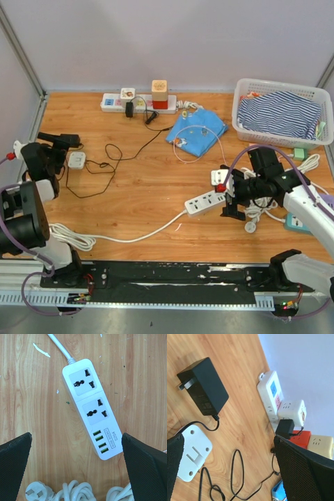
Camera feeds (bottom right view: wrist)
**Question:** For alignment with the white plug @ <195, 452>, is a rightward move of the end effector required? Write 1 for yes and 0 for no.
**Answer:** 0

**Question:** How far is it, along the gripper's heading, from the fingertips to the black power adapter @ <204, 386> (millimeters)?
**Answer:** 80mm in the pointing direction.

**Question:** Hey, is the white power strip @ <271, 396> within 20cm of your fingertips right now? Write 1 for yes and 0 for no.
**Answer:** 0

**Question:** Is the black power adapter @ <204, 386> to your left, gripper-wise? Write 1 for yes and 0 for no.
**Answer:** 1

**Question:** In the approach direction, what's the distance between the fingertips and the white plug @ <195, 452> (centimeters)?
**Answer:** 1.4cm forward.

